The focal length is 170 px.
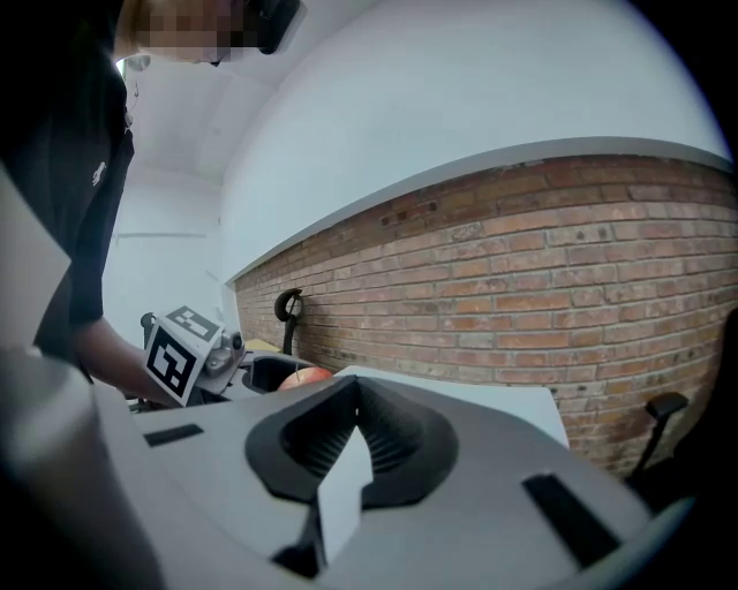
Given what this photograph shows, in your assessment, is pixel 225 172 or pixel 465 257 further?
pixel 225 172

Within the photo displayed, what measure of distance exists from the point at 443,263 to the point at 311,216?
548 millimetres

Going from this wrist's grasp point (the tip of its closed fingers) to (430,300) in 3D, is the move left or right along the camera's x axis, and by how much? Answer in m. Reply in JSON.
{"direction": "right", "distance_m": 0.219}

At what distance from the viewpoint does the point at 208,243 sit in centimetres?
177.0

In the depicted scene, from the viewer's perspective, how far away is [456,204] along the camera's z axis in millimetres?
483

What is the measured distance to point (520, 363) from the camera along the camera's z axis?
40.5 centimetres

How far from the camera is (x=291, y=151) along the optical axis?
0.75 m

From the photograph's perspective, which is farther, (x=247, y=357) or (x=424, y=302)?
(x=424, y=302)

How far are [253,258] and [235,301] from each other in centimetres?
126.1

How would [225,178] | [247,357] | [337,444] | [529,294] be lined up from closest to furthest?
1. [337,444]
2. [247,357]
3. [529,294]
4. [225,178]

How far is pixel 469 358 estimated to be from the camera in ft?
1.64

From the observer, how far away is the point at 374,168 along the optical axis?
483mm

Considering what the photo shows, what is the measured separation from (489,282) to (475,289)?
0.05 m

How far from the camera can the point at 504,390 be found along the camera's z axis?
417 millimetres

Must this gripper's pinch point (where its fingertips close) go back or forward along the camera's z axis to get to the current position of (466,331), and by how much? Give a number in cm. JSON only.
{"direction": "forward", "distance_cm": 39.7}

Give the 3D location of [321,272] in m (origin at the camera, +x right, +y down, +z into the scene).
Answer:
(-0.238, -0.110, 0.872)

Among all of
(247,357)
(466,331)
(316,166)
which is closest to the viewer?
(247,357)

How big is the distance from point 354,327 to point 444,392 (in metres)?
0.44

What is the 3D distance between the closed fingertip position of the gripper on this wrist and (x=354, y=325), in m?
0.67

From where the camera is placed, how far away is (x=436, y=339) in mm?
563

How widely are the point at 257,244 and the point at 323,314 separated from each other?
26.99 inches

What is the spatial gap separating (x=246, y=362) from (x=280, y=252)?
1.09 metres

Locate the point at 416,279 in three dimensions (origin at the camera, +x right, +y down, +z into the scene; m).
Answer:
(0.171, -0.050, 0.589)

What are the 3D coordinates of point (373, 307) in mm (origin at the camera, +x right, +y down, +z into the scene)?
(22, 53, 703)

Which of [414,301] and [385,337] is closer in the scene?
[414,301]

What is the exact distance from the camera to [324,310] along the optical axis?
0.88 meters

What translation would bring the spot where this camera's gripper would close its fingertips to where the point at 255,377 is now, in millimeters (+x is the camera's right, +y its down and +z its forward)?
(-136, 53, 81)
